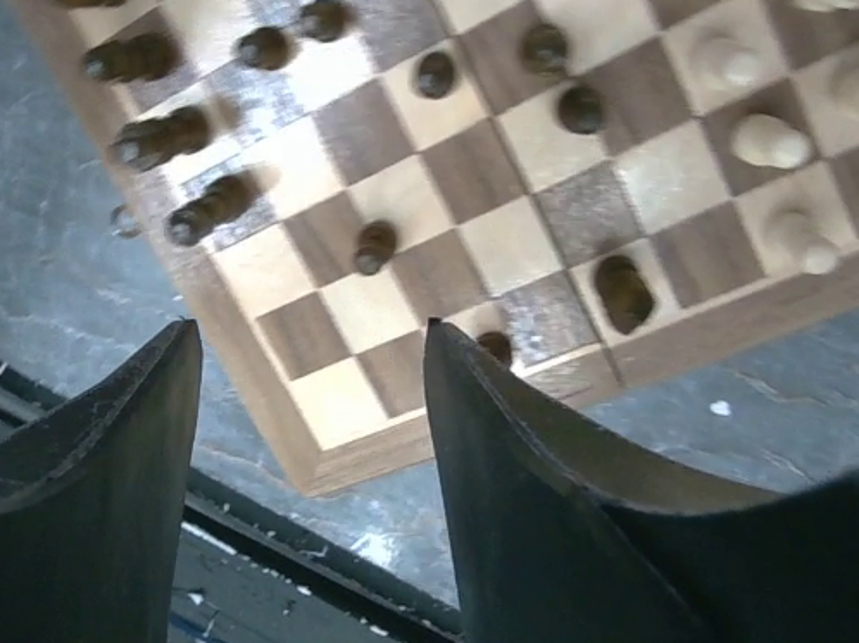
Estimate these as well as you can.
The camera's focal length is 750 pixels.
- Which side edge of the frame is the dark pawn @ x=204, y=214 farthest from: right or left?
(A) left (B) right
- (B) right
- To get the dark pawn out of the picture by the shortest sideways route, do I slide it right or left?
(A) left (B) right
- (A) left
